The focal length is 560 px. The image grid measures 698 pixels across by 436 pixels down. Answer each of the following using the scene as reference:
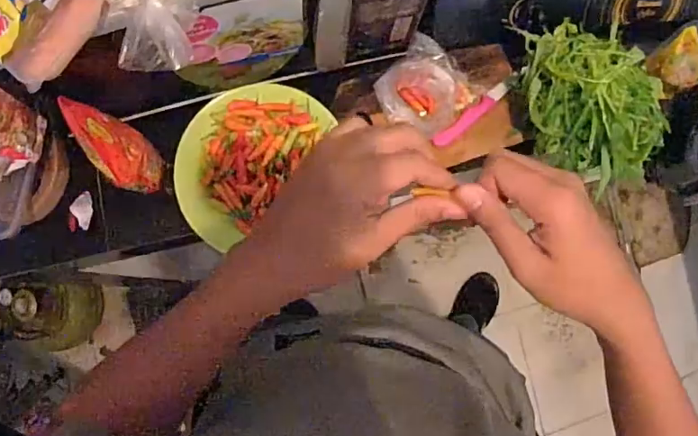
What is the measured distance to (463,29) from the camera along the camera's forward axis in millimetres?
701

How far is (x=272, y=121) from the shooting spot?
67.9 cm

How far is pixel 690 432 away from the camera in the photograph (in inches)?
12.97

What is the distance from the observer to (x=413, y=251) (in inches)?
58.56

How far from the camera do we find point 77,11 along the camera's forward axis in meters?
0.43

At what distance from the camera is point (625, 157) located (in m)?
0.67

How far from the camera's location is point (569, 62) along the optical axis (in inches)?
25.12
